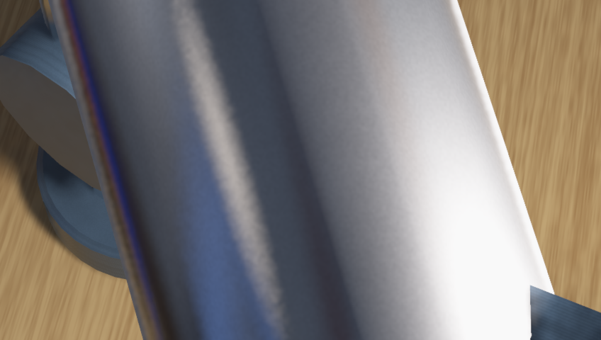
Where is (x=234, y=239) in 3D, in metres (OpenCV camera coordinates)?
(-0.011, 0.011, 0.224)

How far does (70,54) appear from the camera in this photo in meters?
0.25

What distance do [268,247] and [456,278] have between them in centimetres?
3.0

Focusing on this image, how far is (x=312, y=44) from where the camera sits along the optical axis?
226 mm

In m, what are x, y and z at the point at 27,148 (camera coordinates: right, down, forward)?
(-0.159, -0.013, 0.815)

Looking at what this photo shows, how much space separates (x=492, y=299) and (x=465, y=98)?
0.118ft

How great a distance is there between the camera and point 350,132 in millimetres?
224

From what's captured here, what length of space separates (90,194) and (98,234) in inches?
0.98

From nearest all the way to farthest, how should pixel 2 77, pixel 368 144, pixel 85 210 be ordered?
pixel 368 144
pixel 2 77
pixel 85 210

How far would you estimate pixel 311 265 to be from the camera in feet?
0.72

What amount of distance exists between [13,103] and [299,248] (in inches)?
19.10

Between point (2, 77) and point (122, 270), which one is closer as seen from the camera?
point (2, 77)

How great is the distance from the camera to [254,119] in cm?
22.4

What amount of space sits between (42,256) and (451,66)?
1.884 ft

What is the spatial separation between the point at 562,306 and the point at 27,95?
46.7 centimetres

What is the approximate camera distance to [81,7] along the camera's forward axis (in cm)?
24.2

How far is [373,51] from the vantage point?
0.23 m

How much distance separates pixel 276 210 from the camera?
0.729 ft

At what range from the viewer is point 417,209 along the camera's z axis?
0.22 m

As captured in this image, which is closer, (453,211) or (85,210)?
(453,211)

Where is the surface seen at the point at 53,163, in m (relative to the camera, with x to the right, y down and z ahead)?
(-0.136, -0.004, 0.771)

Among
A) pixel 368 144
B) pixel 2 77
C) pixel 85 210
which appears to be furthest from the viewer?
pixel 85 210
